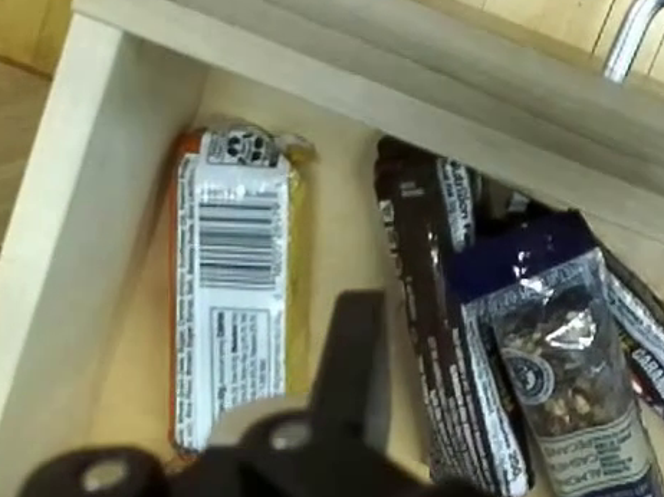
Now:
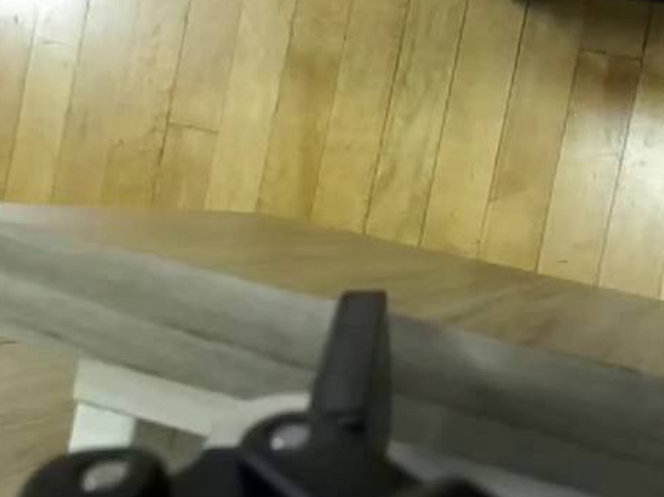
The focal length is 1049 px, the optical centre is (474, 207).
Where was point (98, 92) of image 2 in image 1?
out of view
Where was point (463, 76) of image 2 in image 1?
out of view
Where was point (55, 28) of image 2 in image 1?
out of view
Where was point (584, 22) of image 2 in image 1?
out of view
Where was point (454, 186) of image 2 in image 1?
out of view
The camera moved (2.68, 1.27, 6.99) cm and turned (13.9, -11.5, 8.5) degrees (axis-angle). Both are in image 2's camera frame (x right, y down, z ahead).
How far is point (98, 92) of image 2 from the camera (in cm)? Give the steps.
In image 1: out of view, so can't triangulate
Depth by eye ≈ 109.1 cm
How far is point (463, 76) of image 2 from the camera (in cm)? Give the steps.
In image 1: out of view, so can't triangulate
Depth by eye ≈ 100.2 cm
